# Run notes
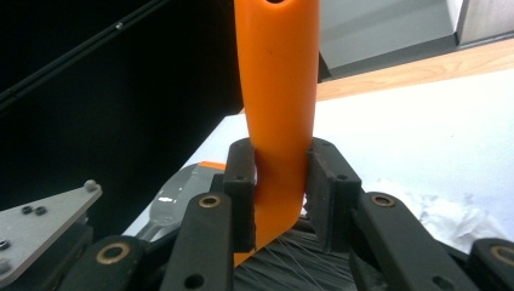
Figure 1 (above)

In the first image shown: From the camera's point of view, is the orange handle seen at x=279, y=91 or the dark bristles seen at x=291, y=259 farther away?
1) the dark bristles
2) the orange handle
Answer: 1
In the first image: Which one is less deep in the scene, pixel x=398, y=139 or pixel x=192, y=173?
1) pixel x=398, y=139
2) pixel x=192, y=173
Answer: 1
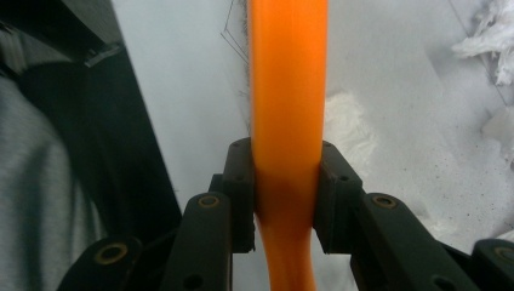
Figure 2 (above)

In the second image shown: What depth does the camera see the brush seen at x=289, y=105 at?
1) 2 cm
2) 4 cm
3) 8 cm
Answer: 3
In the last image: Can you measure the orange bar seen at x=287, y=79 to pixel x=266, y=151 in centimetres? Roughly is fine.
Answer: 2 cm
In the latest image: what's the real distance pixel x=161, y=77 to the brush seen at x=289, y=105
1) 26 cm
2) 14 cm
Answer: 2
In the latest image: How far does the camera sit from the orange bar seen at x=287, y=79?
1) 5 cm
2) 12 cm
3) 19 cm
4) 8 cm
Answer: 4
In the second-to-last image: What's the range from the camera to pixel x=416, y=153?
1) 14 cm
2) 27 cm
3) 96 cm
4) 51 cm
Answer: 2
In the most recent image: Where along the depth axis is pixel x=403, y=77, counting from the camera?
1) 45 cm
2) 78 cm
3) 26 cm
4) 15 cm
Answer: 4
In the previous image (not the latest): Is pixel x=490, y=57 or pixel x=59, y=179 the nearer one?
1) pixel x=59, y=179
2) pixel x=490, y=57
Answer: 2
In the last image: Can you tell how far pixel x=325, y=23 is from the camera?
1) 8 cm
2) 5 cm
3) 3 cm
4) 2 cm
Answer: 1
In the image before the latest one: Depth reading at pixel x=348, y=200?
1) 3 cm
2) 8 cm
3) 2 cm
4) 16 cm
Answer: 2
